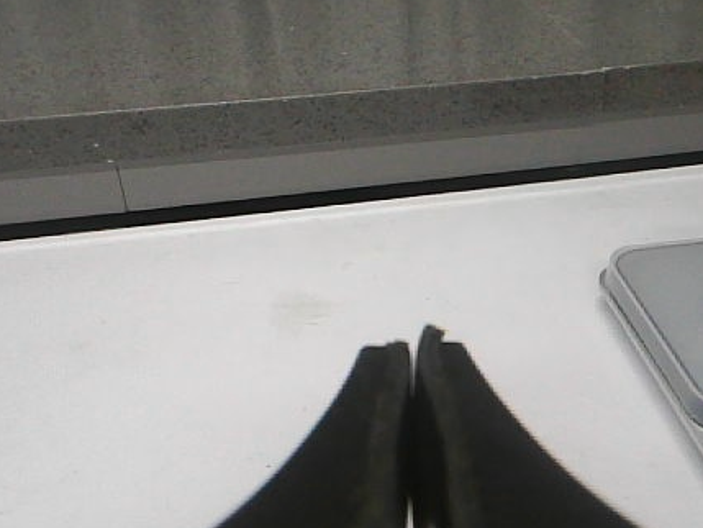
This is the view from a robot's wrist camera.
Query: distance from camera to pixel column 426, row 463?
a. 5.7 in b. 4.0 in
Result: b
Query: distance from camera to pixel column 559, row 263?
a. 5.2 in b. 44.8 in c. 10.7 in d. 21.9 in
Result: d
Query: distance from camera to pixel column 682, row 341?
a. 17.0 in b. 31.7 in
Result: a
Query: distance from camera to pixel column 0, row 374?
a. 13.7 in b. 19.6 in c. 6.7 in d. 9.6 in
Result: b
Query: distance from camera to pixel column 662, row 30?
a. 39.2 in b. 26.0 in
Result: b
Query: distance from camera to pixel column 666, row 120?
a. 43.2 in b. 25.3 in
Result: b
